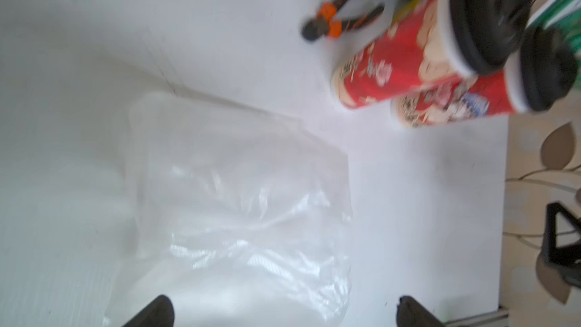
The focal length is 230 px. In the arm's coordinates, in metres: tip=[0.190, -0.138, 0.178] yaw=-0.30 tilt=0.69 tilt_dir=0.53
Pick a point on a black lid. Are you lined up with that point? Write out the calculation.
Black lid: at (548, 62)
Going straight down, the gripper lands at: (207, 233)
Error right in the picture ≈ 0.295 m
Error up in the picture ≈ 0.164 m
Picture right, in the arm's axes = (cos(yaw), sin(yaw)) = (cos(-0.30), sin(-0.30)) = (0.955, -0.296)
Picture up, in the arm's axes = (-sin(yaw), cos(yaw)) = (0.296, 0.955)
Move = error right × picture right + error up × picture up = 0.295 × (0.955, -0.296) + 0.164 × (0.296, 0.955) = (0.330, 0.069) m
Goal = tip + move = (0.190, -0.138) + (0.330, 0.069) = (0.520, -0.069) m
Distance to move = √(0.330² + 0.069²) = 0.337 m
Lined up (within 0.02 m)? 0.337 ≥ 0.02, so no
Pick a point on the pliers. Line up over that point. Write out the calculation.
Pliers: at (321, 25)
Going straight down, the gripper lands at: (207, 233)
Error right in the picture ≈ 0.141 m
Error up in the picture ≈ 0.248 m
Picture right, in the arm's axes = (cos(yaw), sin(yaw)) = (cos(-0.30), sin(-0.30)) = (0.955, -0.296)
Picture up, in the arm's axes = (-sin(yaw), cos(yaw)) = (0.296, 0.955)
Move = error right × picture right + error up × picture up = 0.141 × (0.955, -0.296) + 0.248 × (0.296, 0.955) = (0.208, 0.195) m
Goal = tip + move = (0.190, -0.138) + (0.208, 0.195) = (0.398, 0.057) m
Distance to move = √(0.208² + 0.195²) = 0.285 m
Lined up before the move (within 0.02 m)? 0.285 ≥ 0.02, so no
